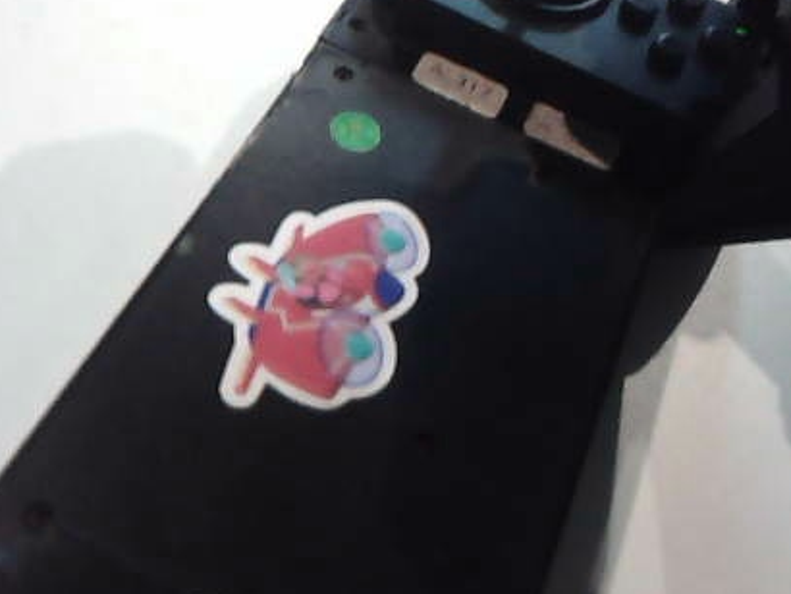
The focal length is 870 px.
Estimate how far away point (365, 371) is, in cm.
14.5
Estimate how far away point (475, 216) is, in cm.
16.4
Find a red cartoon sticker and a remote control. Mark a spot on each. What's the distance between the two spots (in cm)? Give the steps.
Red cartoon sticker: at (319, 305), depth ≈ 15.0 cm
Remote control: at (431, 413), depth ≈ 14.2 cm
Offset in the image plane ≈ 2.5 cm
Depth offset = 15.0 - 14.2 = 0.8 cm
Total distance = sqrt(offset in the image plane^2 + depth offset^2) = sqrt(2.5^2 + 0.8^2) = 2.6 cm
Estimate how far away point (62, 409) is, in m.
0.14
